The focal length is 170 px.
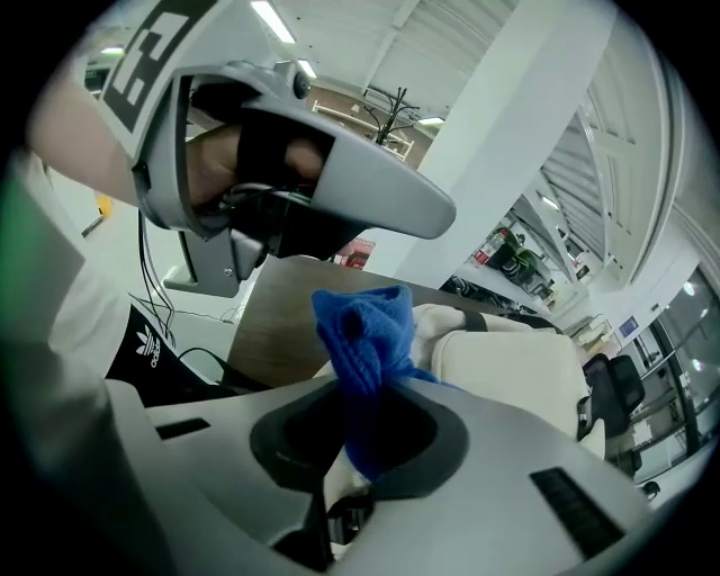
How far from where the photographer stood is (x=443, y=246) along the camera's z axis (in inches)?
18.50

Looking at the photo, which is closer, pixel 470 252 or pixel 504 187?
pixel 504 187

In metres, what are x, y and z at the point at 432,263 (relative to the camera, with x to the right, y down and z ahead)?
(0.217, -0.081, 0.518)

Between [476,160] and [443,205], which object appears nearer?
[443,205]

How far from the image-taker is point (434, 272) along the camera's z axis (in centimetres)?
55.0

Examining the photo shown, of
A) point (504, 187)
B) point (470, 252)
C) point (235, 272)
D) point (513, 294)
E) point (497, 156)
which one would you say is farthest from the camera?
point (513, 294)

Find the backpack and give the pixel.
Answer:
(506,361)

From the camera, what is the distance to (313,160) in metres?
0.067

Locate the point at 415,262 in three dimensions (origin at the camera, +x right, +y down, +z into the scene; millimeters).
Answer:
(157, -81, 506)

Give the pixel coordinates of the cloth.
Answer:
(366, 338)

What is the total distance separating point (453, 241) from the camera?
457 mm

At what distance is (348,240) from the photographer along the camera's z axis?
0.413 feet

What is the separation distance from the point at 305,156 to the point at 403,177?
48 mm

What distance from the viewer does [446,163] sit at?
36.1 cm

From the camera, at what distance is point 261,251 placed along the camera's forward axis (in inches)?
3.93

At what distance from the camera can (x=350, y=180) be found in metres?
0.070

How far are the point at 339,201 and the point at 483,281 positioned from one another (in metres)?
0.923

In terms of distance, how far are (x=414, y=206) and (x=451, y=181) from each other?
372mm

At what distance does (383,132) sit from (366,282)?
1.245m
